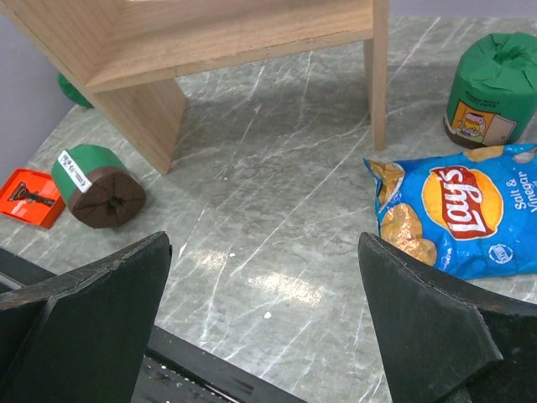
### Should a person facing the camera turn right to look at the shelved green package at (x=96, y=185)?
Yes

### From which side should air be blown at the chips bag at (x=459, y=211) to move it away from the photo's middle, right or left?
Left

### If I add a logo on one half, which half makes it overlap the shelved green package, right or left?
Left

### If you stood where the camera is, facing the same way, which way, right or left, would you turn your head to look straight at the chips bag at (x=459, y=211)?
Right

